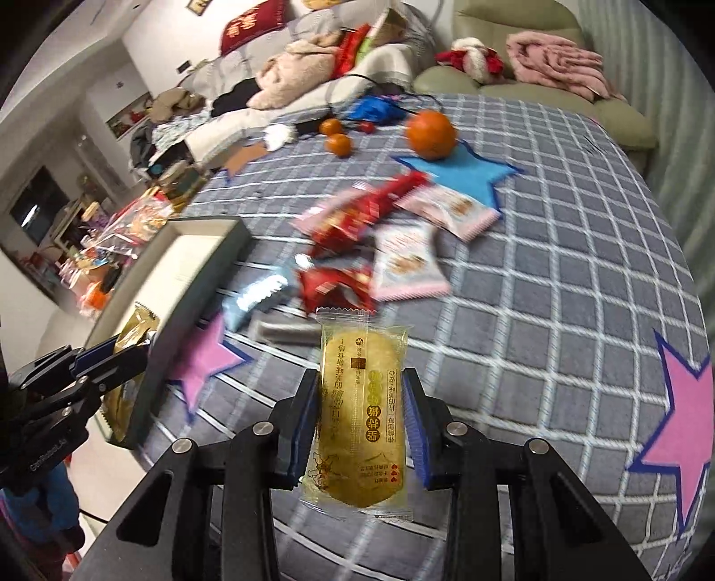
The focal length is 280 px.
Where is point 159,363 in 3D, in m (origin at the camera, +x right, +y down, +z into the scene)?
(-0.192, 0.056, 0.209)

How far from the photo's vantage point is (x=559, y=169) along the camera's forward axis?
24.6cm

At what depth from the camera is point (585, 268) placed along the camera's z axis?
0.175 m

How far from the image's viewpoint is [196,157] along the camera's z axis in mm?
1432

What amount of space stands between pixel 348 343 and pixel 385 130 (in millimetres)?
394

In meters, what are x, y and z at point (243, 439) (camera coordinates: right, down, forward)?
(-0.034, 0.039, 0.069)

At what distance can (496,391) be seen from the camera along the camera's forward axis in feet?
0.502

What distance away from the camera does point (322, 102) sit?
0.981 meters

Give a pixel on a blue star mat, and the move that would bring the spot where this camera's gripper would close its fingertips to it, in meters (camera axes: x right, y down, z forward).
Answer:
[474, 172], offset (0.130, -0.188, 0.140)

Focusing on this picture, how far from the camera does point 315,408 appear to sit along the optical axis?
0.316 feet

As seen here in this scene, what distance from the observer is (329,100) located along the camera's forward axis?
0.953m

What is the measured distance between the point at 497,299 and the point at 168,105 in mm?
2726

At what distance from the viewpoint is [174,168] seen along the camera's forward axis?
1.414 feet

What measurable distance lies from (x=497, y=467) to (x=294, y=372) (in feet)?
0.527

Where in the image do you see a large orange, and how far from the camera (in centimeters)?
[431,130], 25.6 centimeters

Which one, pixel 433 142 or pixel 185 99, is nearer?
pixel 433 142

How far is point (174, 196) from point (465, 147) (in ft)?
1.838

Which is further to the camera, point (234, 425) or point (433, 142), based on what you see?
point (433, 142)

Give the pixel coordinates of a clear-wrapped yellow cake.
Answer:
(362,411)

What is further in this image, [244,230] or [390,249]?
[244,230]
